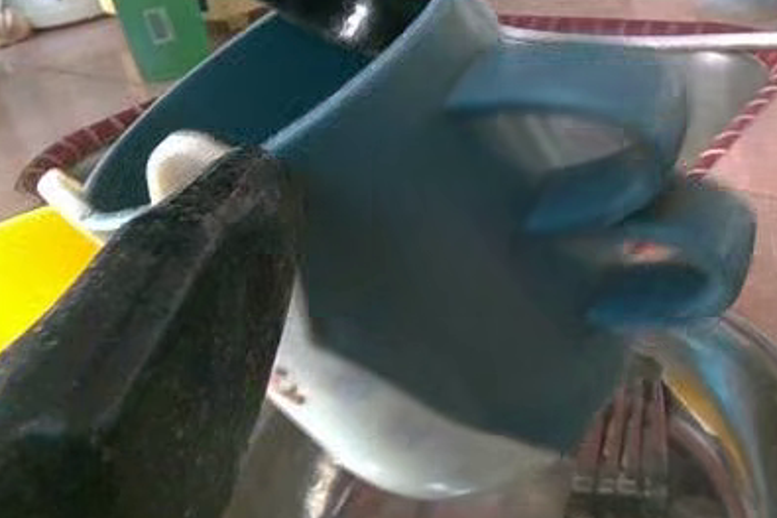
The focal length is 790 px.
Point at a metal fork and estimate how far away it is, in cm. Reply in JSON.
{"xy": [618, 503], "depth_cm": 19.6}
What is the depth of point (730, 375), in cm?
19.8
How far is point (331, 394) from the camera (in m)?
0.126
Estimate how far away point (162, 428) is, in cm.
6.2
